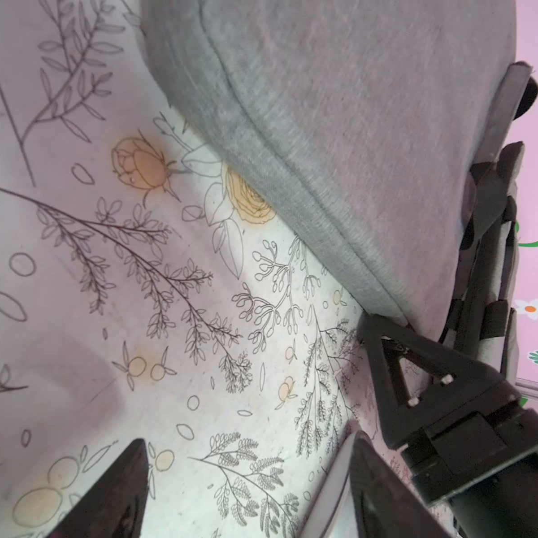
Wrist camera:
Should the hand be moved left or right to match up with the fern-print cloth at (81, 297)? Relative to the gripper, the fern-print cloth is on the left.
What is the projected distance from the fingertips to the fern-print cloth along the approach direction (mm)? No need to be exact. Along the tool axis, the fern-print cloth sits beyond the tool tip by 20 millimetres.
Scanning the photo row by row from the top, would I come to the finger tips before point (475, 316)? No.
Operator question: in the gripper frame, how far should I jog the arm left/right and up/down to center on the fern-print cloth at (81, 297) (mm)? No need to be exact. The sideways and vertical offset from the gripper's axis to the fern-print cloth at (81, 297) is 55 millimetres left and 39 millimetres up.
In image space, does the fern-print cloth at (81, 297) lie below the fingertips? No.
